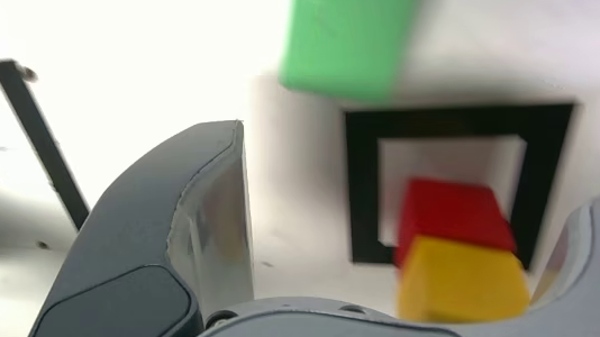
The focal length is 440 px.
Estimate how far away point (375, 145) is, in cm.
21.6
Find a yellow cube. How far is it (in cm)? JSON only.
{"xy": [455, 282], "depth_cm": 17.4}
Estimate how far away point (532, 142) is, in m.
0.196
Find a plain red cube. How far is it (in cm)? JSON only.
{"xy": [450, 210], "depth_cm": 20.2}
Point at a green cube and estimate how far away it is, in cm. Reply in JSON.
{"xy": [352, 8], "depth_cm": 14.5}
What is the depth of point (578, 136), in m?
0.190
